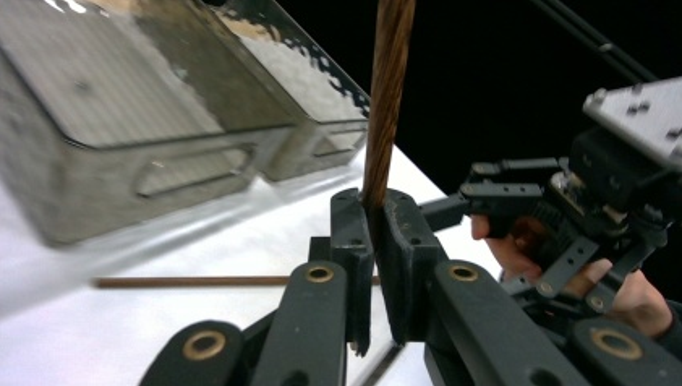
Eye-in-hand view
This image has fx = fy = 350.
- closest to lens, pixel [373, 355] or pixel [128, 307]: Pixel [128, 307]
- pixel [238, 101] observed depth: 30.5 centimeters
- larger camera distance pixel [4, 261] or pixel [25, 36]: Pixel [25, 36]
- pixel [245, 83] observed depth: 29.6 centimeters
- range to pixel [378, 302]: 30.2 centimeters
